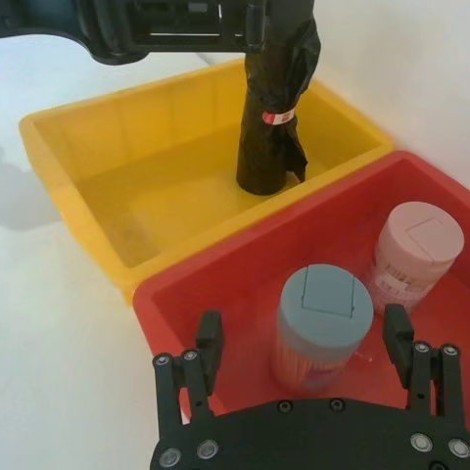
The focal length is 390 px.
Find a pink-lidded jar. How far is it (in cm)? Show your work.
Pixel: (421, 239)
Edges: (377, 245), (441, 277)
Span in pixels = sqrt((441 - 377)**2 + (277 - 245)**2) = 72 px
Real span ~ 4.4 cm
Distance = focal length * real span / span in pixels = 390 * 4.4 / 72 = 23.8 cm
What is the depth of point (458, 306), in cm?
30.0
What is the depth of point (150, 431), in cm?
23.0
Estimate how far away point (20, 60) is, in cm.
41.6
